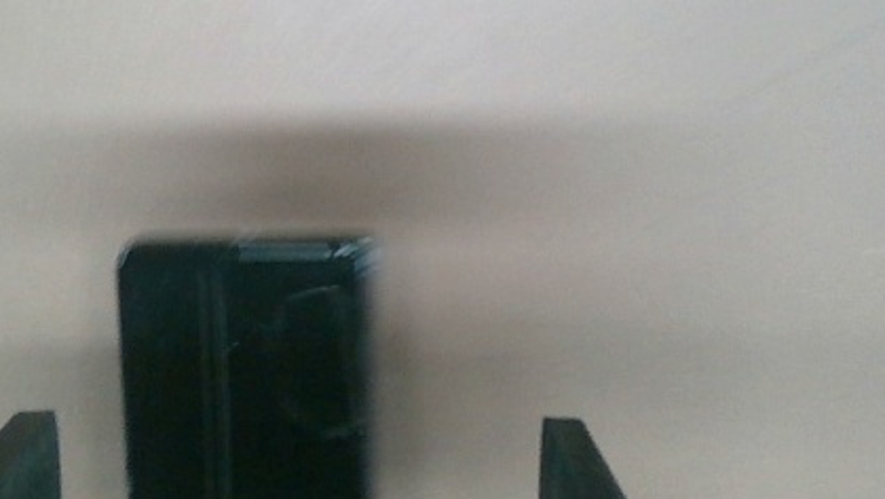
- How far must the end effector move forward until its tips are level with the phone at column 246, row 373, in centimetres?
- 6.6 cm.
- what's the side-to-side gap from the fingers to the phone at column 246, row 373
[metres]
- 0.021 m to the left.
